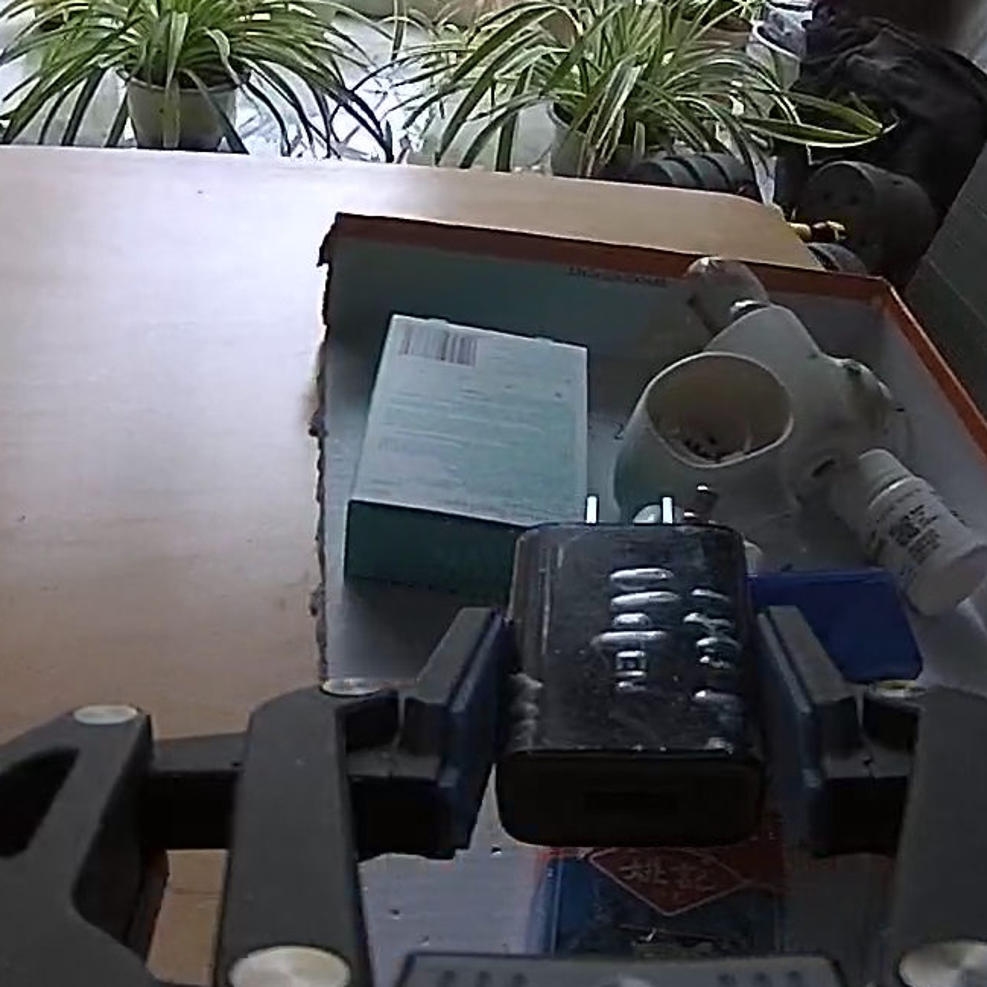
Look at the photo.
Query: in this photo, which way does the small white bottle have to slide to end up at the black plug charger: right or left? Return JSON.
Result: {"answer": "left"}
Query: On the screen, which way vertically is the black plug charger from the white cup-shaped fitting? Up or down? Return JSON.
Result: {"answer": "down"}
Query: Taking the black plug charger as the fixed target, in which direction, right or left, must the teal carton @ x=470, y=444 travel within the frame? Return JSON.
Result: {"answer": "right"}
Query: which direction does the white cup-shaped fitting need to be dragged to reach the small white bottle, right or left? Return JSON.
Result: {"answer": "right"}
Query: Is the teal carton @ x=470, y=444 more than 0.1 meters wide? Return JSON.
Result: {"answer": false}
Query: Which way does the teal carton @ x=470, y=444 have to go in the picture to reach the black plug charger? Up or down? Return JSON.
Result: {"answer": "down"}
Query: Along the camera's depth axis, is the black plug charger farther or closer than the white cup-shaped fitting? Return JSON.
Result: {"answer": "closer"}
